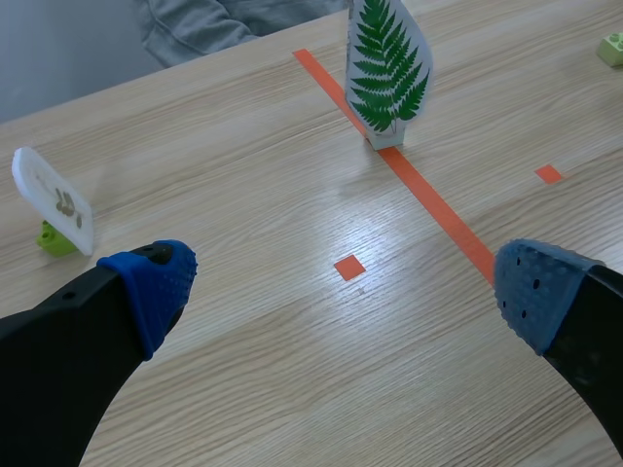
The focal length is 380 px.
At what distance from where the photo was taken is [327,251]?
328 millimetres

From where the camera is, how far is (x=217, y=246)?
0.34 metres

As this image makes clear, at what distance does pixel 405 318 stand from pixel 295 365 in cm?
9.0

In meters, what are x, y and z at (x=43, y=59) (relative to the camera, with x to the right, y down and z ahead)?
(-0.473, -0.316, 0.661)

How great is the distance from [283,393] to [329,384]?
0.108 feet

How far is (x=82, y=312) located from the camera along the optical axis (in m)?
0.07

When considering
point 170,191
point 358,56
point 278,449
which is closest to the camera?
point 278,449

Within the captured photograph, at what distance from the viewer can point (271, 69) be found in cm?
47.0

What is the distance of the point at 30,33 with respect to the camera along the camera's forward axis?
0.64 m

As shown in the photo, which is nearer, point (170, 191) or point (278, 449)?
point (278, 449)

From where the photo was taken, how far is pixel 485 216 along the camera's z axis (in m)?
0.33

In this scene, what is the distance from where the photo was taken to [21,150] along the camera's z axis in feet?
0.95

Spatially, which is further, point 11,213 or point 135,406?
point 11,213

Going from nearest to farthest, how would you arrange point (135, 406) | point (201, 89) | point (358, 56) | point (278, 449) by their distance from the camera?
point (278, 449) → point (135, 406) → point (358, 56) → point (201, 89)

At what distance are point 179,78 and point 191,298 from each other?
1.011ft

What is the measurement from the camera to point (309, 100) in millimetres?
432

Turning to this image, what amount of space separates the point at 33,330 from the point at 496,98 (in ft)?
1.48

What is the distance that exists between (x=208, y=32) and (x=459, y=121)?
17.44 inches

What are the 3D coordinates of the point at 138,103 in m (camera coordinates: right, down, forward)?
(-0.214, -0.167, 0.461)

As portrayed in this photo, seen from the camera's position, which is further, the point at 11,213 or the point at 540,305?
the point at 11,213

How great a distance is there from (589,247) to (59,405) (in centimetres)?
35.9

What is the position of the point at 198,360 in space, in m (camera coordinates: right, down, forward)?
(-0.088, 0.091, 0.289)

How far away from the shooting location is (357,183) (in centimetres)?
36.4
